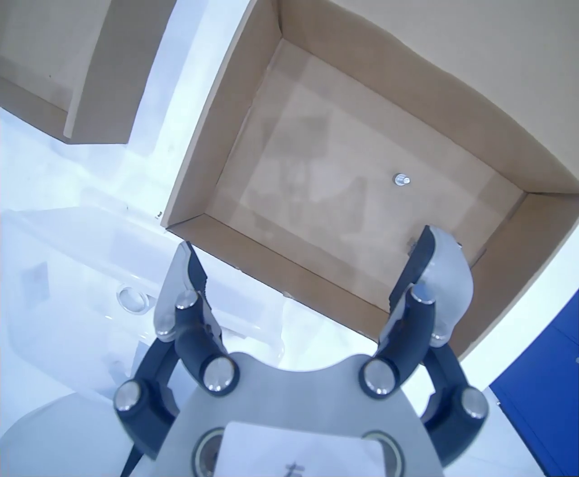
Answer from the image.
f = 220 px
Distance from camera: which is greater, the point at x=291, y=143 or the point at x=393, y=60? Reply in plain English.

Out of the point at x=291, y=143 and the point at x=393, y=60, the one further from the camera is the point at x=291, y=143.

How far from the camera would you say the point at x=398, y=208 is? Reply in plain English.

The distance from the camera to the point at x=398, y=208 comes out to 23.5 centimetres.

depth of the point at x=466, y=48
Reply in plain English.

The distance from the camera to the point at x=466, y=48 is 14.2 centimetres.

Which one is more in the foreground, the point at x=172, y=285 or the point at x=304, y=345? Reply in plain English.

The point at x=172, y=285 and the point at x=304, y=345 differ in depth, and the closer of them is the point at x=172, y=285.

Along the viewing direction, how far away is the point at x=100, y=278? Reply in plain English.

The point at x=100, y=278 is at a depth of 28.8 centimetres.

Next, the distance between the point at x=398, y=208 and the point at x=304, y=345. Reply in plain English.

The estimated distance from the point at x=304, y=345 to the point at x=398, y=208 is 21.8 centimetres.

